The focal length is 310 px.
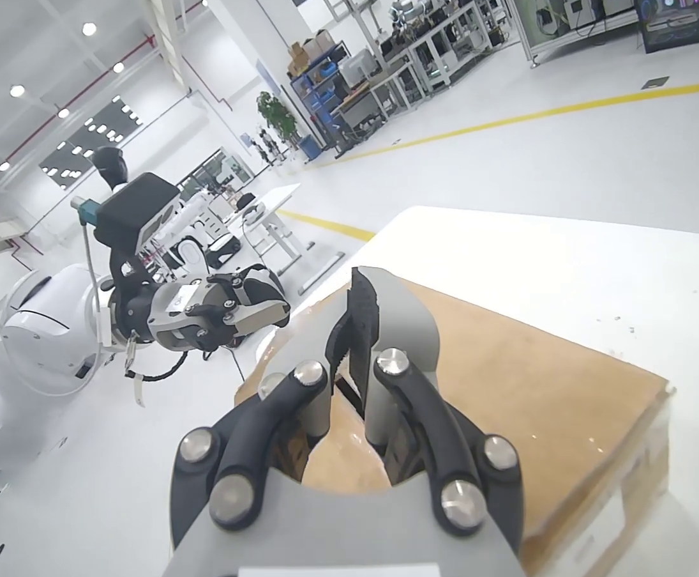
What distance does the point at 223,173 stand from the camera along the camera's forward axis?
6.798 m

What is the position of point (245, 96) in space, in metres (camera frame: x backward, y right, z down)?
(-6.399, -2.217, -4.010)

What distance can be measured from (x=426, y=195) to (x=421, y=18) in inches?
147.63

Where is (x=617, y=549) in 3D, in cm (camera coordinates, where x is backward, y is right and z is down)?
(-18.2, 18.2, 17.7)

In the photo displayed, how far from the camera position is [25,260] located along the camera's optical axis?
615.8cm

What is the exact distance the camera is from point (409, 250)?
0.693 metres

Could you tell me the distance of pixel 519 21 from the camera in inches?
108.15

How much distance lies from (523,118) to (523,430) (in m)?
2.768

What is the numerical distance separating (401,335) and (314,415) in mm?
34

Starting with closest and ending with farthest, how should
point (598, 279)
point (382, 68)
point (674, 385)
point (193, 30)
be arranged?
point (674, 385)
point (598, 279)
point (382, 68)
point (193, 30)

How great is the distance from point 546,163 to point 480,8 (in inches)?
168.56

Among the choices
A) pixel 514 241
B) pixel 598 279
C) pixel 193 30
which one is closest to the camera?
pixel 598 279

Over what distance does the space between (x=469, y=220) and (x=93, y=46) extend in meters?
7.664

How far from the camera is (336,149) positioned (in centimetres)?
588.8

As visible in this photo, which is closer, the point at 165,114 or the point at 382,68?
the point at 382,68

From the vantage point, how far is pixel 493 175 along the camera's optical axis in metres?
1.927

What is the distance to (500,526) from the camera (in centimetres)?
5.7

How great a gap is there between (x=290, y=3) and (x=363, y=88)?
186.3 cm

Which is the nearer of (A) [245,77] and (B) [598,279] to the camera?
(B) [598,279]

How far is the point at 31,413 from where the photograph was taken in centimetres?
31.3

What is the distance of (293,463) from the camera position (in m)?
0.080

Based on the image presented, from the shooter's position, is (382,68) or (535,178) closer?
(535,178)

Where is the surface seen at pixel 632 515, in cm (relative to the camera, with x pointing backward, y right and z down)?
(-16.9, 17.6, 14.1)
